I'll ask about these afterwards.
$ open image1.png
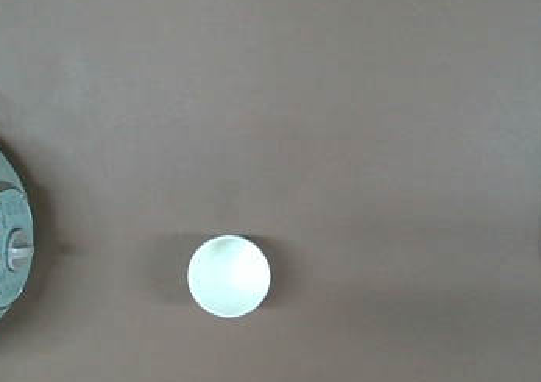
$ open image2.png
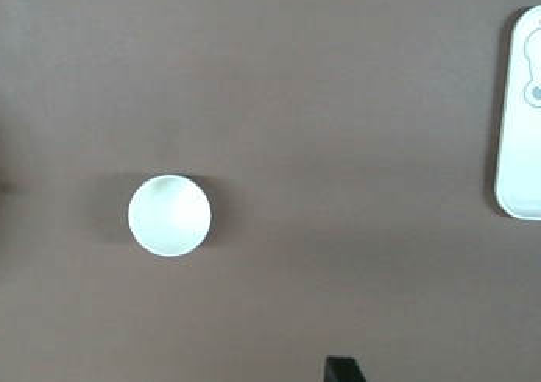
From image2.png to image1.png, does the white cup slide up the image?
no
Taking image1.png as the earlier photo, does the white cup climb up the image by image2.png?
yes
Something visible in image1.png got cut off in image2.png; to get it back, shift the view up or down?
up
